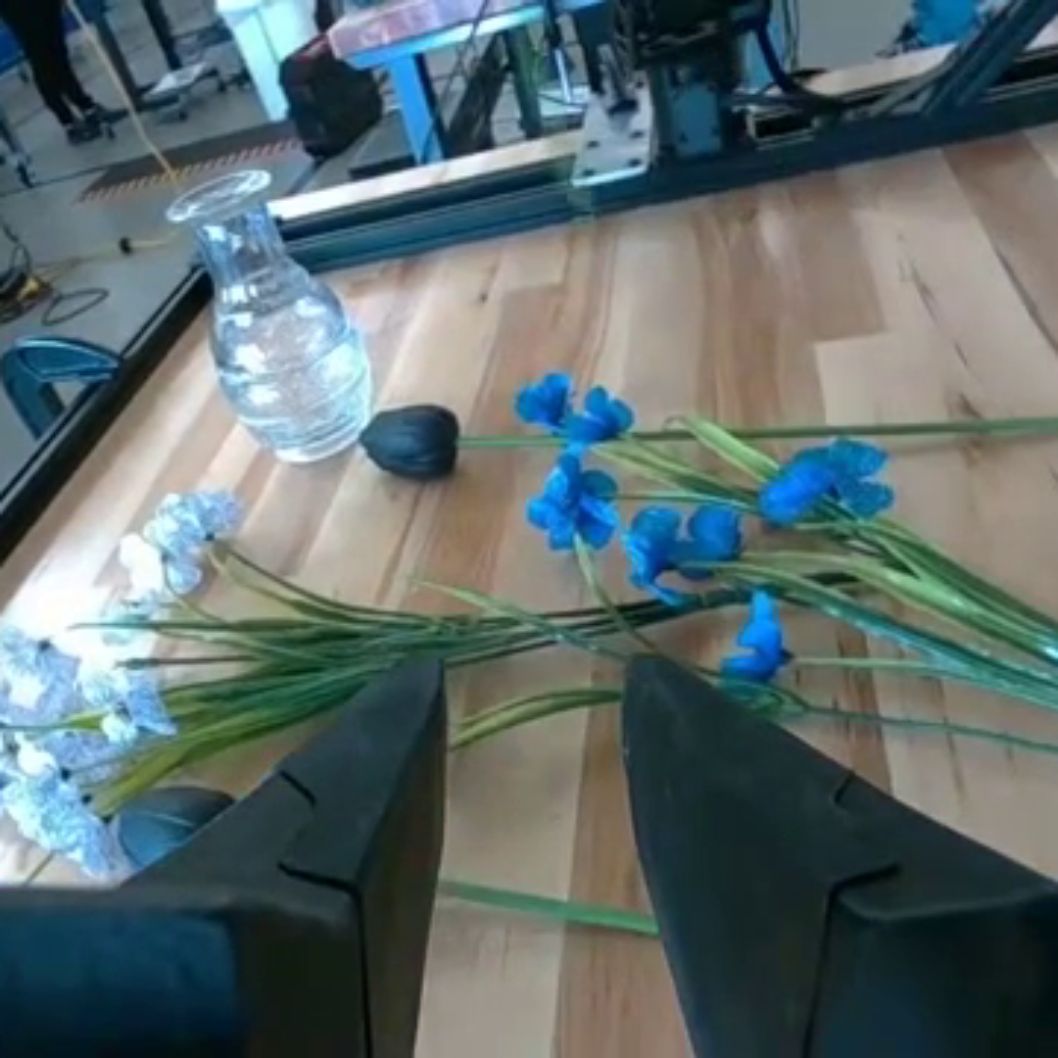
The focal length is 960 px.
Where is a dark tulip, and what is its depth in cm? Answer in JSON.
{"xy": [407, 439], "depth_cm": 43.0}
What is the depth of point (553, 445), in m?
0.437
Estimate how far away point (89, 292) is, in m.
3.591
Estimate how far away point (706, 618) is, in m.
0.328
